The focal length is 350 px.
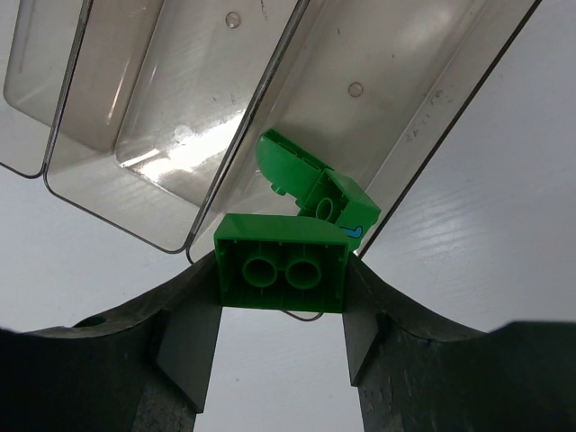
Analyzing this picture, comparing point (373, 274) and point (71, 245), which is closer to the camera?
point (373, 274)

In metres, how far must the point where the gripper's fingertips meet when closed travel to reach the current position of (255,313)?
0.13

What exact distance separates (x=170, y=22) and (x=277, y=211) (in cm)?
12.7

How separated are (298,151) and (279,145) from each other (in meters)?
0.02

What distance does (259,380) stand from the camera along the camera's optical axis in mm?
282

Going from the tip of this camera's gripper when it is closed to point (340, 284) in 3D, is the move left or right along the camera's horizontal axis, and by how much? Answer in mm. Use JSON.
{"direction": "right", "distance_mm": 20}

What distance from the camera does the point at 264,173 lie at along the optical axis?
0.620ft

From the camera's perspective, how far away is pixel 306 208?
196 mm

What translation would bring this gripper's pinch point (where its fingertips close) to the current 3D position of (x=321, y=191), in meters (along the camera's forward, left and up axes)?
(0.043, -0.020, 0.031)

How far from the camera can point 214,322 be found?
109 mm

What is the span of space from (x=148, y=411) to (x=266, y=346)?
0.694 ft

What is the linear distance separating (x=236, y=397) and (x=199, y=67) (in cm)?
25.4

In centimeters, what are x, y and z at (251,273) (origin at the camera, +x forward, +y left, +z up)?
(13.1, 1.6, -2.2)

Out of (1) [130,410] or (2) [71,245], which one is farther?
(2) [71,245]

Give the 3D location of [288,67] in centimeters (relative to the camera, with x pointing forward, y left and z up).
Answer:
(20.2, 0.4, 8.4)

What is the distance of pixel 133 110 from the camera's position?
0.715 ft

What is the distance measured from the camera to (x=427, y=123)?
204mm

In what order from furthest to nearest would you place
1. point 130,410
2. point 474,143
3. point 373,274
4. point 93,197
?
point 474,143 > point 93,197 > point 373,274 > point 130,410

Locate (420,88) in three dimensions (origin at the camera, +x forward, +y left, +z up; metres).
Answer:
(0.199, -0.071, 0.071)

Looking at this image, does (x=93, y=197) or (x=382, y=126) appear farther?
(x=382, y=126)

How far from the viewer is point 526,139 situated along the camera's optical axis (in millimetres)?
203

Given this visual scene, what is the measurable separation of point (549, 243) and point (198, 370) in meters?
0.23

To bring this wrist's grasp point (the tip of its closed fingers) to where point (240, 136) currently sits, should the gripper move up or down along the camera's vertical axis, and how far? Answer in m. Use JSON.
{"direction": "up", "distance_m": 0.066}

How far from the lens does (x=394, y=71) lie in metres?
0.20

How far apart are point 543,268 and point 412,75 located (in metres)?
0.15

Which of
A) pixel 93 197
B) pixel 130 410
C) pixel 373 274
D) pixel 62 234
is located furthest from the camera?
pixel 62 234

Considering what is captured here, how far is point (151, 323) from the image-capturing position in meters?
0.07
